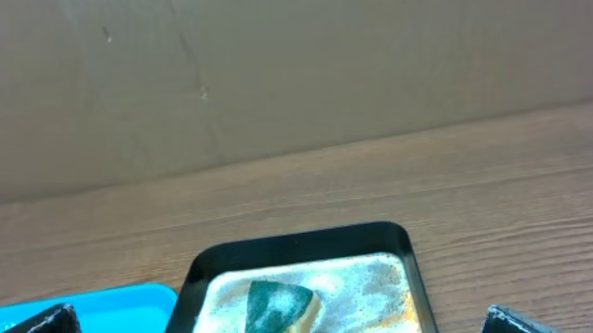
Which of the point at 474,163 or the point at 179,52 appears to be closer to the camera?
the point at 474,163

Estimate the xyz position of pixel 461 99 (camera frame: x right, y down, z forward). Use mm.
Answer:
(228, -93, 592)

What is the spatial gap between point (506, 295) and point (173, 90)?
48.7 centimetres

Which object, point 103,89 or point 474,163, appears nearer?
point 474,163

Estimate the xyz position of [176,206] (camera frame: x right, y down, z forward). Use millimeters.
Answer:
(-164, 55, 563)

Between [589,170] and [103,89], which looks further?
[103,89]

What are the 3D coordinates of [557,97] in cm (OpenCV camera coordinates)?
(35.7, -9.5, 58.5)

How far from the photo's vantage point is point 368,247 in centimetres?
36.8

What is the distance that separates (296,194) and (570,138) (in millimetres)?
331

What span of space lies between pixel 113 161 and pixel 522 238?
1.893 feet

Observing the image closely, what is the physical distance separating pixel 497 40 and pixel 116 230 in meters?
0.56

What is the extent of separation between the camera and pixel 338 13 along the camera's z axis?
1.790 ft

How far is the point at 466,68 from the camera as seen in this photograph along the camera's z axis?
0.57 meters

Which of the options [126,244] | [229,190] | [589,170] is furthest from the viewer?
[229,190]

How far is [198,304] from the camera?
346mm

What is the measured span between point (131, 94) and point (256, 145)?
19.9 cm

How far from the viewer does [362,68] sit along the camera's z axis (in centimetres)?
57.8

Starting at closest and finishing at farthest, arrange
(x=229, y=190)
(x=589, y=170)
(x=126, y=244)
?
(x=589, y=170), (x=126, y=244), (x=229, y=190)

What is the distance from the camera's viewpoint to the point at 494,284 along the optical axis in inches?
12.84

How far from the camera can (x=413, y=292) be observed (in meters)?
0.32

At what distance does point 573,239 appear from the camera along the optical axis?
0.35 metres

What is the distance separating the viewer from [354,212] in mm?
458

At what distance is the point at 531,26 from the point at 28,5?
2.178ft
